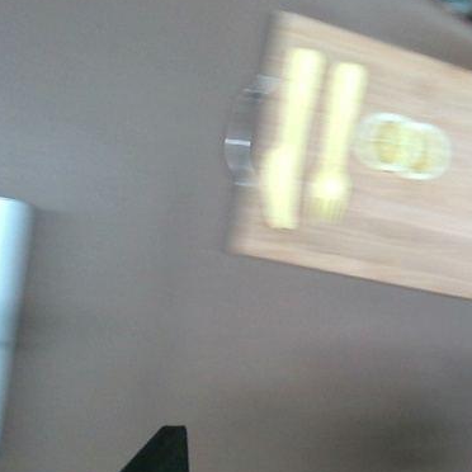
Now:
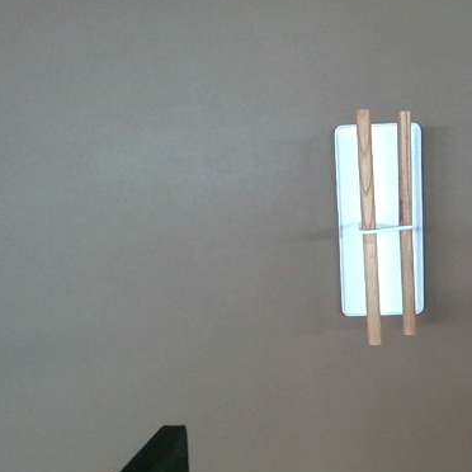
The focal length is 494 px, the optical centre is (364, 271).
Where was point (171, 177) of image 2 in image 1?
out of view
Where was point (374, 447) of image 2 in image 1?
out of view
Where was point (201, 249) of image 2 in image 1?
out of view
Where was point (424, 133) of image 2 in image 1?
[28, 215]
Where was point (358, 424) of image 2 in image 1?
out of view
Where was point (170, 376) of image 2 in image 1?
out of view
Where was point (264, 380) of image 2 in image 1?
out of view
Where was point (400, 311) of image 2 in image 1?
out of view
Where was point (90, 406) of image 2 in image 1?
out of view
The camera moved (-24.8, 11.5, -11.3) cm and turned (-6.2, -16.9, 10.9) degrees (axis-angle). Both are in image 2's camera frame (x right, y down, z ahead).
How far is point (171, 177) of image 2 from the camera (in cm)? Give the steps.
Match in image 1: out of view, so can't triangulate
Estimated depth ≈ 61.6 cm
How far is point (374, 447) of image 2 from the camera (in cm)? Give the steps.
Match in image 1: out of view, so can't triangulate
Estimated depth ≈ 68.0 cm
